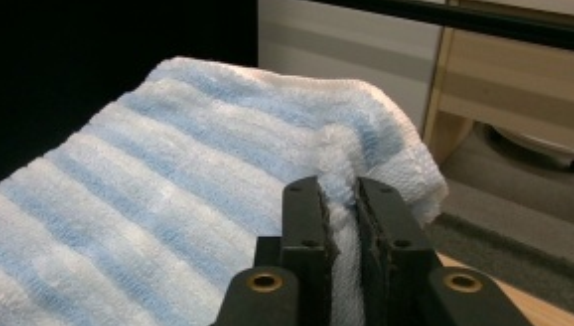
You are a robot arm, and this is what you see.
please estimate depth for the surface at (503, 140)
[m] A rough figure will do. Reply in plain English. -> The surface at (503, 140) sits about 1.8 metres away.
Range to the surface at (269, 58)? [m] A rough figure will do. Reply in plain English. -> Approximately 1.7 metres.
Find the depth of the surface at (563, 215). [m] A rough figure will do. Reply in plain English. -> Roughly 1.4 metres from the viewpoint.
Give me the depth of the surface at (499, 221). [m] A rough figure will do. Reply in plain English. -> That's 1.4 metres.
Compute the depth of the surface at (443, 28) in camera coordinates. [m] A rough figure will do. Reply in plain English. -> Maybe 1.3 metres.
